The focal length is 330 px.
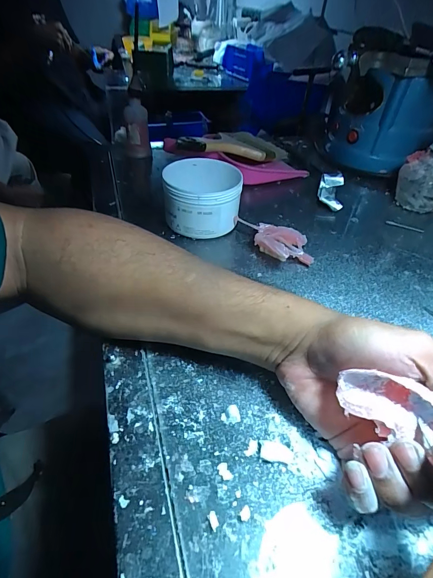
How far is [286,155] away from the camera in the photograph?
23.10 inches

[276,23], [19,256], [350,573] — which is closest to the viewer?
[350,573]

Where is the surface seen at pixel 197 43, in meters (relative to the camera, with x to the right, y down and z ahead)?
(-0.080, -1.058, 1.416)

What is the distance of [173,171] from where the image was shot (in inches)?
15.85

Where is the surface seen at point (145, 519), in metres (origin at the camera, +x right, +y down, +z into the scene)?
(-0.041, 0.132, 0.187)

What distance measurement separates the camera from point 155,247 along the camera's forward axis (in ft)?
0.800

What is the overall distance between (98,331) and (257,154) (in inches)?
14.97

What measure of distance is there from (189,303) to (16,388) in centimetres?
113.2

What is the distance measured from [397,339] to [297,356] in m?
0.060

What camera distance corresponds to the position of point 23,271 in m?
0.247

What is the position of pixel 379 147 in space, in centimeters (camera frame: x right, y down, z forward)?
(25.7, -22.2, 51.5)

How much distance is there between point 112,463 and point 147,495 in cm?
3.0

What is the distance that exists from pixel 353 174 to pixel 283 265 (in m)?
0.278

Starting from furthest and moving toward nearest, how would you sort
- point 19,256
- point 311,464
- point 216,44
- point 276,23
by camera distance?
point 216,44
point 276,23
point 19,256
point 311,464

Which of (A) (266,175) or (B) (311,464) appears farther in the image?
(A) (266,175)

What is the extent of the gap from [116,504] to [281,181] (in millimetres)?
458

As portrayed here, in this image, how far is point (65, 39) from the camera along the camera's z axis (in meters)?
1.376

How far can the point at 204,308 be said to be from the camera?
228 millimetres

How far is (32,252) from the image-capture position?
0.237 metres

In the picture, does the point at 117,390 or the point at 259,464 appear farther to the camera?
the point at 117,390

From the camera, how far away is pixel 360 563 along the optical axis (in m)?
0.176

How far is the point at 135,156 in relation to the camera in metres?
0.552

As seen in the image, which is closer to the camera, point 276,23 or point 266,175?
point 266,175
